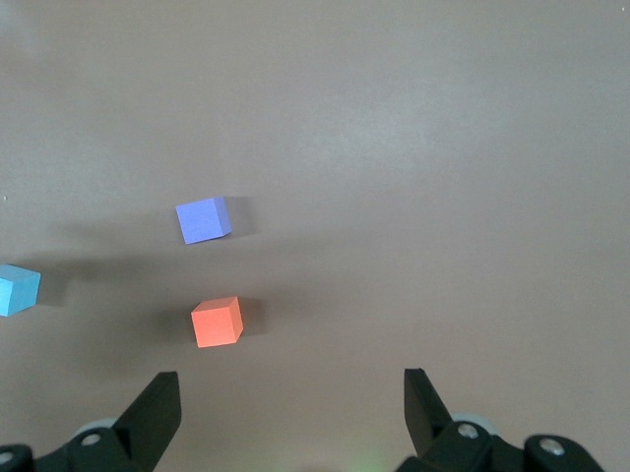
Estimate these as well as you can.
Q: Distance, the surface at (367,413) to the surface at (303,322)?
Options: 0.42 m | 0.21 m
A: 0.21 m
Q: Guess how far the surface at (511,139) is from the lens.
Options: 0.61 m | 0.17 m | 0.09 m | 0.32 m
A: 0.61 m
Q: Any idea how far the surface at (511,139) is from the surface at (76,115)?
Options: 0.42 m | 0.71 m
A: 0.71 m
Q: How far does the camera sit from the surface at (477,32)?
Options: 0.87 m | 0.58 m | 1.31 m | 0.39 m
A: 0.58 m
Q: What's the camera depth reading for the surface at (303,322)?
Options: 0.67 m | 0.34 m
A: 0.67 m
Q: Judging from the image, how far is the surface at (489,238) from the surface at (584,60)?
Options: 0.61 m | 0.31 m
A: 0.31 m
